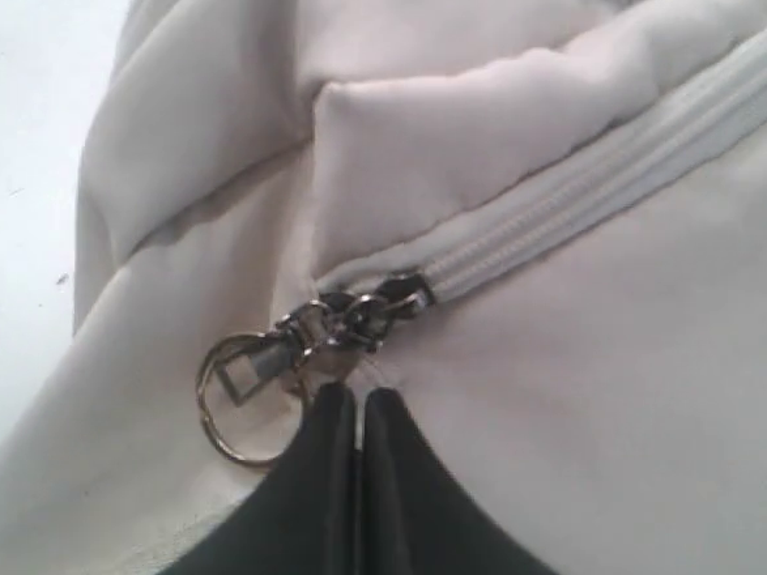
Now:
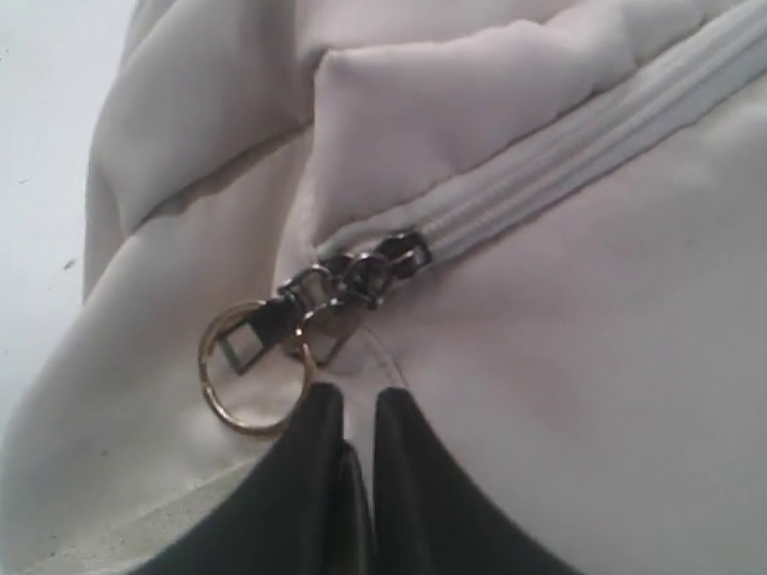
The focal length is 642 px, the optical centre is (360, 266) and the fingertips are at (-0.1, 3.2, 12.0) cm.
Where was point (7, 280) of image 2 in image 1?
out of view
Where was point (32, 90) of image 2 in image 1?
[28, 94]
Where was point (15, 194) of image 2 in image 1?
[7, 202]
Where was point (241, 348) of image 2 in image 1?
[239, 380]
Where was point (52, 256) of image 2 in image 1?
[44, 270]
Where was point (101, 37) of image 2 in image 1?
[101, 40]
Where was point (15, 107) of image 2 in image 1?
[9, 112]
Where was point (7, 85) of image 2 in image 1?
[2, 89]
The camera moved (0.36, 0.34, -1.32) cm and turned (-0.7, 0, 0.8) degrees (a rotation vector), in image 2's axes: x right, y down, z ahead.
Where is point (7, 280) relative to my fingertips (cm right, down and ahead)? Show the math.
In image 1: out of view, so can't triangulate
Estimated depth ≈ 26.1 cm
Right of the camera ≈ -14.2 cm
Down from the camera ≈ 0.6 cm
From the fingertips = (right, down, depth) − fingertips = (-14.2, 0.6, 26.1) − (-0.1, 3.2, 12.0) = (-14.1, -2.6, 14.1) cm
Would closing now pinch that exact spot? no
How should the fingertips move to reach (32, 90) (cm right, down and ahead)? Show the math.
In image 1: (28, 94)
Lens distortion: small
Without the rotation = (28, 94) rotated by (0.7, 0, -0.8) degrees = (24, 90)
Shift in x = 24 − 32 = -8 px, too small to triangulate
Estimated depth ≈ 28.6 cm
Right of the camera ≈ -14.4 cm
Down from the camera ≈ -7.7 cm
From the fingertips = (right, down, depth) − fingertips = (-14.4, -7.7, 28.6) − (-0.1, 3.2, 12.0) = (-14.3, -10.9, 16.6) cm
Would closing now pinch that exact spot? no
